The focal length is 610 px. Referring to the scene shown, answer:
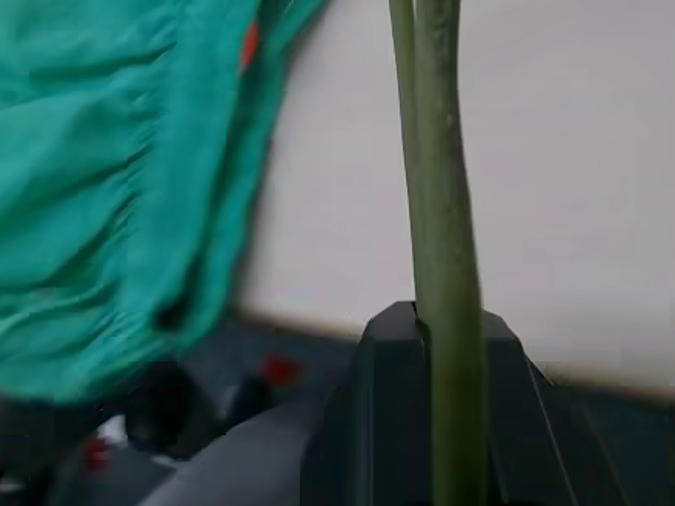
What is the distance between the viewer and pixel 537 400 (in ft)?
0.21

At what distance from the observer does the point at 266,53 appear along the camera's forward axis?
0.20 meters

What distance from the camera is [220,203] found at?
187 mm

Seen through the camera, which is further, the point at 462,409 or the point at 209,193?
the point at 209,193

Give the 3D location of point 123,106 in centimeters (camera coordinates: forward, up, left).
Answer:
(19.6, 4.6, 6.8)

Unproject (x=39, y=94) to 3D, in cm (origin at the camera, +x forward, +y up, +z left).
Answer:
(20.7, 5.3, 9.9)

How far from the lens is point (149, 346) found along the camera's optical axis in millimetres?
181

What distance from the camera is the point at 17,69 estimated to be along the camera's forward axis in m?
0.21

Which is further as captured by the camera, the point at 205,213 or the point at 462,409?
the point at 205,213

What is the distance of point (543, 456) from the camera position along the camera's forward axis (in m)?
0.06

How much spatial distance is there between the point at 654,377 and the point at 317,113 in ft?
0.39

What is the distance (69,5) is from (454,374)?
20.4cm

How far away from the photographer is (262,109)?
19.2cm

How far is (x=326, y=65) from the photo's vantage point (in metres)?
0.19

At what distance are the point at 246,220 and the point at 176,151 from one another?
31 millimetres

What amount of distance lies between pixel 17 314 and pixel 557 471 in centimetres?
17.4

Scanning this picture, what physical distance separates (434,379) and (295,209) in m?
0.12

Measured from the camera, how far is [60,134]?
7.45 inches

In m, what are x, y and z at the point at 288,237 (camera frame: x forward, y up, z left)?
(0.178, 0.004, 0.014)

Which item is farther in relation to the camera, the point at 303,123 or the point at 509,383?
the point at 303,123

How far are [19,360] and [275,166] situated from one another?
3.83 inches
